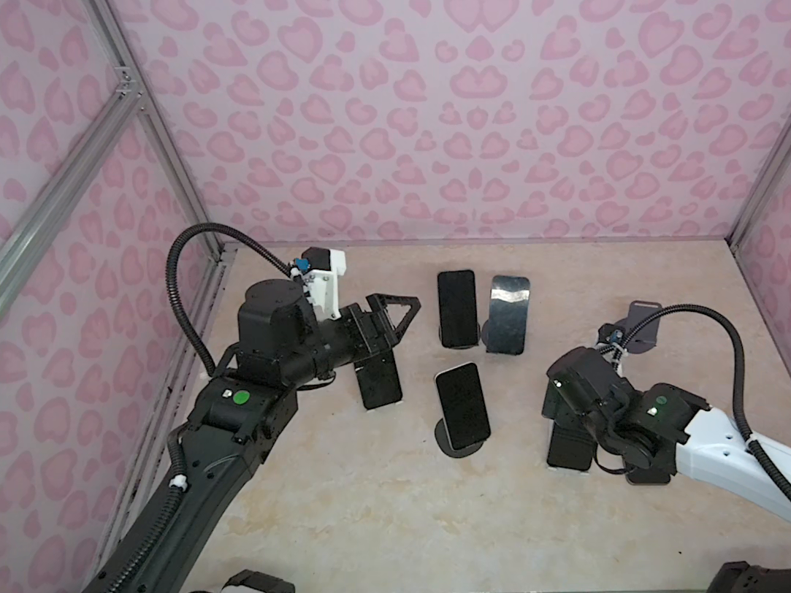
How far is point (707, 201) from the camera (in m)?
1.194
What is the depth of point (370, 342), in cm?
62.9
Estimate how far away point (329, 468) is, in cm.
90.8
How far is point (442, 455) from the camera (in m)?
0.920
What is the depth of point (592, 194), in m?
1.173
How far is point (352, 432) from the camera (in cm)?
94.4
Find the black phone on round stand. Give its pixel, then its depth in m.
(460, 390), 0.837 m
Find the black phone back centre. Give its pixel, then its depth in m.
(457, 292), 0.995 m
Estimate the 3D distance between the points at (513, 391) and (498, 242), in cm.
39.2
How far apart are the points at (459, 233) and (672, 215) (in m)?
0.478
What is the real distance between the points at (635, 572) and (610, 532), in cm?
6.1
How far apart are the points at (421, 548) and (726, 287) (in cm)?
81.7
